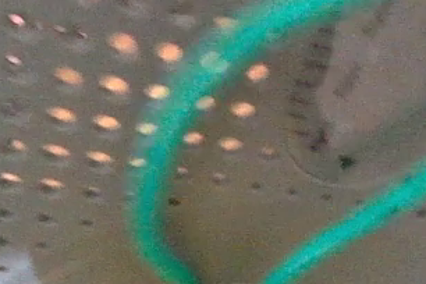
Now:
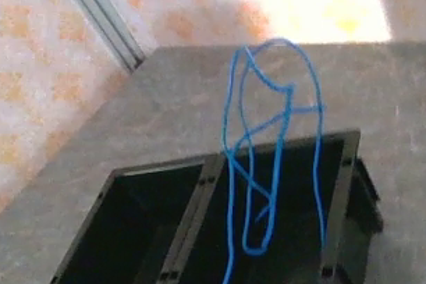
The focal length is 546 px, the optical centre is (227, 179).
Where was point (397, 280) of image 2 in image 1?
out of view
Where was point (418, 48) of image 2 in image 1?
out of view
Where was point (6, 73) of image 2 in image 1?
out of view
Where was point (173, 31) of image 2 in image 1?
out of view
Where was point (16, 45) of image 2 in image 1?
out of view
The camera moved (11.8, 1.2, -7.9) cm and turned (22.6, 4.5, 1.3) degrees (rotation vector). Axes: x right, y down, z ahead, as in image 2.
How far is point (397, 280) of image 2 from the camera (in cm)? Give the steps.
In image 1: out of view, so can't triangulate
Depth by eye ~ 38.5 cm
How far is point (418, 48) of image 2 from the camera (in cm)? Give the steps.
In image 1: out of view, so can't triangulate
Depth by eye ~ 55.9 cm
